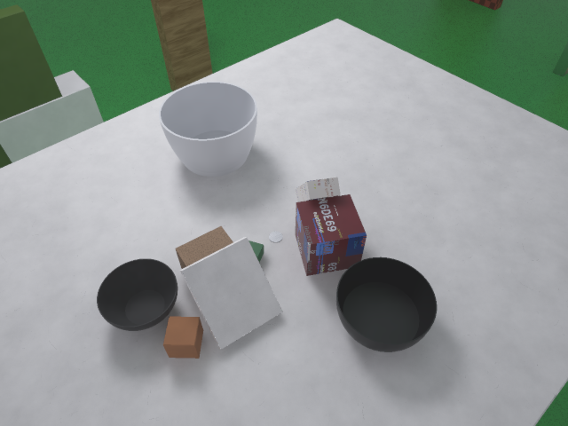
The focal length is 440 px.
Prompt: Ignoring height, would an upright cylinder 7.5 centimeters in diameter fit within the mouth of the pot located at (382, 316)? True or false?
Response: true

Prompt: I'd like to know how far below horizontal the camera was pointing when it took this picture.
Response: ~49 degrees

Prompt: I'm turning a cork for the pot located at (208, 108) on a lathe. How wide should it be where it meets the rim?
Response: ~17.9 centimeters

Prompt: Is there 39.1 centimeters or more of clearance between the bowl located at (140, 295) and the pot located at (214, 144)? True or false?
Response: false

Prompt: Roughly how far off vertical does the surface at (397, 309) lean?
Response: ~90 degrees

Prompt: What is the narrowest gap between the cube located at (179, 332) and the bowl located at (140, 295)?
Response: ~0.6 centimeters

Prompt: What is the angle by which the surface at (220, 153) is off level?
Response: ~82 degrees

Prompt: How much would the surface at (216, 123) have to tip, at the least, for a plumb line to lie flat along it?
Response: ~19 degrees

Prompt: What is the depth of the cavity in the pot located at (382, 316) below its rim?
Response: ~5.0 centimeters

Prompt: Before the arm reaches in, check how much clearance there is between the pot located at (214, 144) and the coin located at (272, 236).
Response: ~16.6 centimeters

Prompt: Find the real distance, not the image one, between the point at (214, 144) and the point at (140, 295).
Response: ~28.8 centimeters

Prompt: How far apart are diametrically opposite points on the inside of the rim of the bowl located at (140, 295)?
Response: ~11.3 centimeters

